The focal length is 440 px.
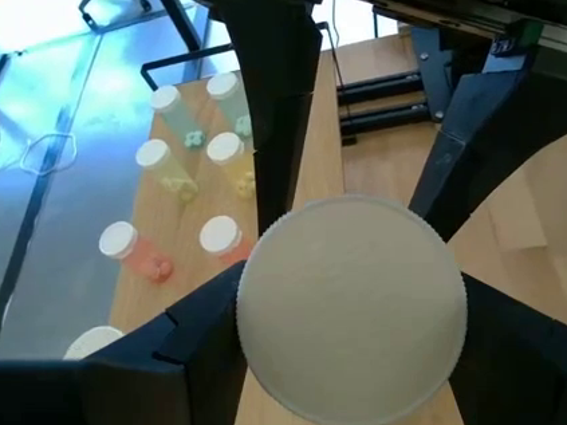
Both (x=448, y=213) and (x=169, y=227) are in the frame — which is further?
(x=169, y=227)

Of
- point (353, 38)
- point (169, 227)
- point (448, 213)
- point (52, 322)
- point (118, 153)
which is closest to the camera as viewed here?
point (448, 213)

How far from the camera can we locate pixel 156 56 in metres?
2.252

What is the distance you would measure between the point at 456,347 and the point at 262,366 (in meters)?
0.043

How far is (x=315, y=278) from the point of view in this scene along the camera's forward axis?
9.6 centimetres

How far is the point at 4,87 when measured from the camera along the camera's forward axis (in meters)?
2.491

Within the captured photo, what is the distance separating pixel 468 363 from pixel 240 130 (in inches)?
13.99

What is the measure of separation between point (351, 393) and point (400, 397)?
0.011 metres

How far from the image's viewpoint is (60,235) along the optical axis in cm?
174.8

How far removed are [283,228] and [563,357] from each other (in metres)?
0.058

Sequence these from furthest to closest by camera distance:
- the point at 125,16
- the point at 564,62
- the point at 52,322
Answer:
the point at 125,16
the point at 52,322
the point at 564,62

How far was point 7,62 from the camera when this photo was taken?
2635mm

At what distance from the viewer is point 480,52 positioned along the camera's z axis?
1.543 feet

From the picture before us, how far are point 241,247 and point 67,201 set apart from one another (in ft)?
5.771

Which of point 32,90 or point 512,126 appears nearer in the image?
point 512,126

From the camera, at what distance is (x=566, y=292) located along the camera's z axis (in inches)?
15.60

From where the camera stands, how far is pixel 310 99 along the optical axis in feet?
0.421

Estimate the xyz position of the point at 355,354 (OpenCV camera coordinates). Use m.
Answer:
(0.016, 0.031, 0.094)

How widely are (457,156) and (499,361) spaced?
0.067 metres

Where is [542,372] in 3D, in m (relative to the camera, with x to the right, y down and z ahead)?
(0.036, 0.023, 0.059)

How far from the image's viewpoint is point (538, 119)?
107 millimetres

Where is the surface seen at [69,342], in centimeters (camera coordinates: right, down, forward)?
(-70.7, 43.0, 147.1)

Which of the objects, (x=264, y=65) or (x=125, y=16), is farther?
(x=125, y=16)
